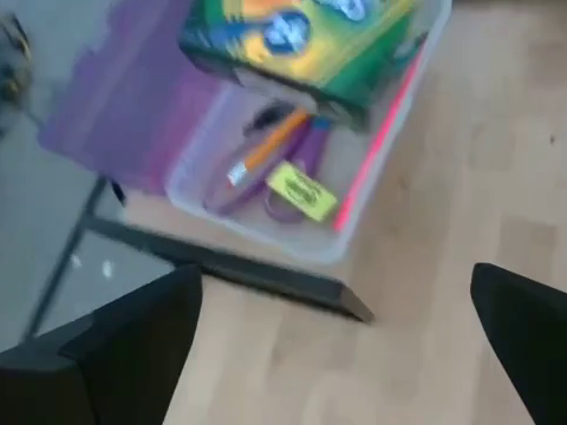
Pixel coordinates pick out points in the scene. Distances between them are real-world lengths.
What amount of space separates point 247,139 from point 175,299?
0.697 feet

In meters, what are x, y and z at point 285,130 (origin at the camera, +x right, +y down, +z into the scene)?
(0.002, -0.058, 0.272)

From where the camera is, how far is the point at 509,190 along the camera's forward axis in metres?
0.36

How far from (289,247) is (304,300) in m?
0.18

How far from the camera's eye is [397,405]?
1.085ft

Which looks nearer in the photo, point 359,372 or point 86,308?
point 359,372

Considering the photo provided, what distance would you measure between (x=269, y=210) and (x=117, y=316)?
7.27 inches

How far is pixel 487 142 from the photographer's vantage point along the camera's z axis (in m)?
0.39

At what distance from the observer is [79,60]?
328mm

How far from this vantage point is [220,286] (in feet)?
1.41

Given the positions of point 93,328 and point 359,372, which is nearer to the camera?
point 93,328

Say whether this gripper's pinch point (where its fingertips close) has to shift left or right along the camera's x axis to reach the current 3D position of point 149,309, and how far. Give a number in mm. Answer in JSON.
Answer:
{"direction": "left", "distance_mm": 44}

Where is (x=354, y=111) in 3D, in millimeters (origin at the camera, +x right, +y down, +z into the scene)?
(44, -62, 234)

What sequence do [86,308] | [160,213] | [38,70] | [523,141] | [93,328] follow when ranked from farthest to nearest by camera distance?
[38,70]
[86,308]
[523,141]
[160,213]
[93,328]

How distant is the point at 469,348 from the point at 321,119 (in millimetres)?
239

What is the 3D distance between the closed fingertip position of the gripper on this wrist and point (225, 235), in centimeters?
16.7

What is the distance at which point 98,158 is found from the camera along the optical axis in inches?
12.33

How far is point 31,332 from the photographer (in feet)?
5.05

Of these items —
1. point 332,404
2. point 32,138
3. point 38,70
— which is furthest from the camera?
point 38,70

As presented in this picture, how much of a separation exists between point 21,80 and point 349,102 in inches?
97.73

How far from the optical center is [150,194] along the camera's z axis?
12.23 inches

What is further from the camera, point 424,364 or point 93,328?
point 424,364

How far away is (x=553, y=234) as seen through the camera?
0.34 m

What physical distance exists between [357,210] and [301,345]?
19.9cm

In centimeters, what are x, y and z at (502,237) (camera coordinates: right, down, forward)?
(20.9, 2.4, 35.1)

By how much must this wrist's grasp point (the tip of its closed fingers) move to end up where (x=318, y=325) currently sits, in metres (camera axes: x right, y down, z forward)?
(0.019, 0.092, 0.270)

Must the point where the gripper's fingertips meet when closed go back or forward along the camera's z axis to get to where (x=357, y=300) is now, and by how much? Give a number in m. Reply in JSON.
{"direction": "forward", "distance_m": 0.153}
